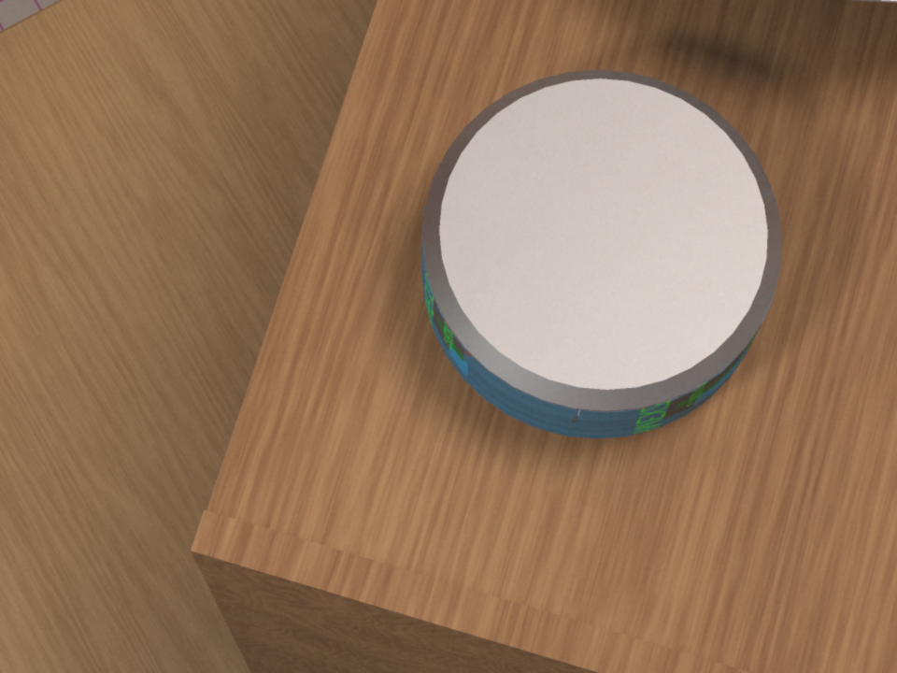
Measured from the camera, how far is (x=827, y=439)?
553mm

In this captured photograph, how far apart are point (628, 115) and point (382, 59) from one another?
7.5 cm

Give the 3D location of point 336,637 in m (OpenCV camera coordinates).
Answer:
(-0.030, 0.080, 0.606)

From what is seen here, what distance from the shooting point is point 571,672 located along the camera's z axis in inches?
21.53

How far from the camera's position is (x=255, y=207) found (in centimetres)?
94.7

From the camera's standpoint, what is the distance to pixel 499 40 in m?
0.58

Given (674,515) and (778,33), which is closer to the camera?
(674,515)

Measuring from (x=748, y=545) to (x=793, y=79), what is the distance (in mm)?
122

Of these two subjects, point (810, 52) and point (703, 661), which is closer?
point (703, 661)

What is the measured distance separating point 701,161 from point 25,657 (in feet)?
1.49

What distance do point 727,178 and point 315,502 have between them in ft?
0.41

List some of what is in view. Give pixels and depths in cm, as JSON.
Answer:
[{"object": "can", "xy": [599, 253], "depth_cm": 52.8}]

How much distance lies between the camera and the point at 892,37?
583 mm

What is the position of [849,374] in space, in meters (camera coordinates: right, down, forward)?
(0.099, 0.009, 0.557)

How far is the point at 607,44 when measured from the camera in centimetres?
58.2

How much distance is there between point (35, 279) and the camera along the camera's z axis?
937 millimetres

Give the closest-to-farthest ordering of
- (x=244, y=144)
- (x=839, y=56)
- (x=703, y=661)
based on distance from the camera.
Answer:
1. (x=703, y=661)
2. (x=839, y=56)
3. (x=244, y=144)

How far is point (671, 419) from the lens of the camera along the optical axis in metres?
0.55
